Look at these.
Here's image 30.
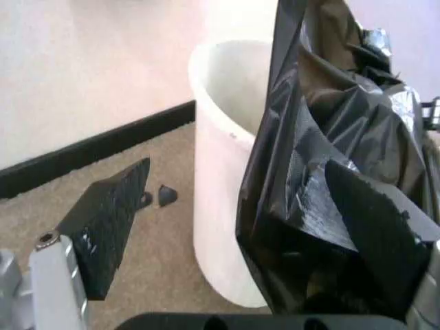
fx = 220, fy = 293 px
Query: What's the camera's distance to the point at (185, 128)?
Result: 64.7 cm
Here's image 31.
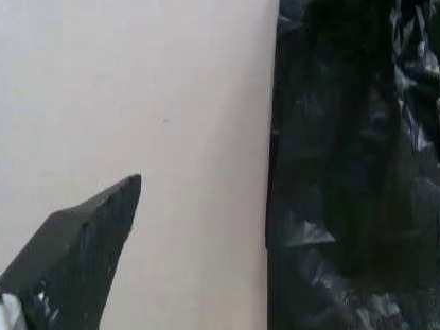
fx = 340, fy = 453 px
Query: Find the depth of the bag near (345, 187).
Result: 47.3 cm
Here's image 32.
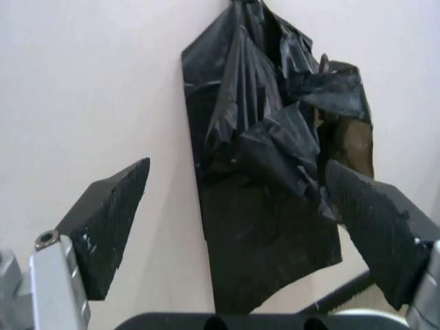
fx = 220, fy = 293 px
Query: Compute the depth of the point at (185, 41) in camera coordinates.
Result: 43.3 cm
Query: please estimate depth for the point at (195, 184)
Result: 49.4 cm
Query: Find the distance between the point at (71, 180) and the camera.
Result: 40.5 cm
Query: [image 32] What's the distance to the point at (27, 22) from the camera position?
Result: 34.1 cm
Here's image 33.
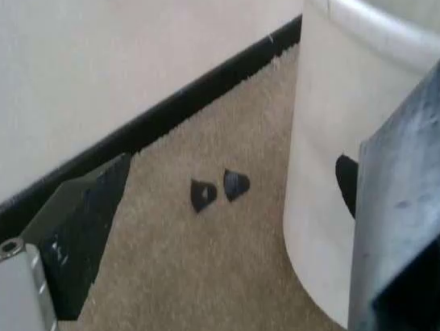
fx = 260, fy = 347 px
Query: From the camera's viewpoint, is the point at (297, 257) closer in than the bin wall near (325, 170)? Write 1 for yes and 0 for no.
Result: 0
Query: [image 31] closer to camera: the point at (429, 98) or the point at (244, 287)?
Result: the point at (429, 98)
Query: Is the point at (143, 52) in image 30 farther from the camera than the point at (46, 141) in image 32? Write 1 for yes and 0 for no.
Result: 1
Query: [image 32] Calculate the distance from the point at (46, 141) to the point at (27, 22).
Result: 14.2 cm
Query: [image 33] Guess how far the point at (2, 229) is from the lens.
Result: 35.7 cm
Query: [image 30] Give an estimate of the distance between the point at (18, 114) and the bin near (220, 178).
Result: 37.7 cm
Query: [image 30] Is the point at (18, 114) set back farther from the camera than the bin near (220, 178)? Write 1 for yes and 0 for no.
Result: 1
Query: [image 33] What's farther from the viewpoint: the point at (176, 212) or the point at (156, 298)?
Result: the point at (176, 212)
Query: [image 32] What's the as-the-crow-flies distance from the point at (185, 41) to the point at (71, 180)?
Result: 29.0 cm
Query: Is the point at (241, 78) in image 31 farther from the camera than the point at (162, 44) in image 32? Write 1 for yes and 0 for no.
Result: 1
